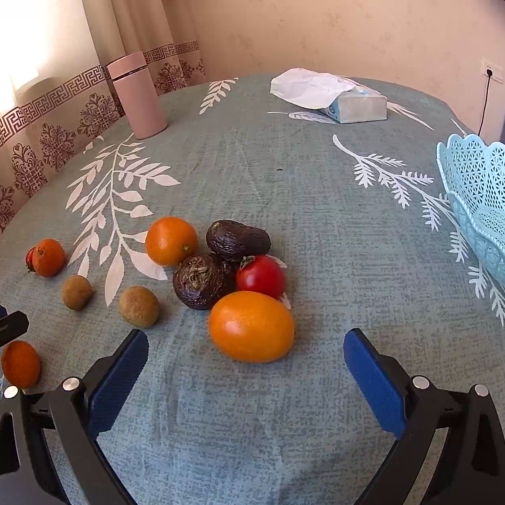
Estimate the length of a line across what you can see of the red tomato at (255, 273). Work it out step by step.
Physical size ~ 2.8 cm
Edge pixels: (238, 269), (285, 280)
Size in the image = sqrt((285 - 238)**2 + (280 - 269)**2) = 48 px
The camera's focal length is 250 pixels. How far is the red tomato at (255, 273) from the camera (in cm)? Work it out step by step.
Depth = focal length * physical size / size in the image = 250 * 2.8 / 48 = 14.6 cm
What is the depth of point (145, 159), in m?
0.300
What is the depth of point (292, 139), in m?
0.268
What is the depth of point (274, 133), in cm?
28.3
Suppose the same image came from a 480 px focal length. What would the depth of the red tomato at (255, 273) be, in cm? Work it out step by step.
Depth = focal length * physical size / size in the image = 480 * 2.8 / 48 = 28.0 cm
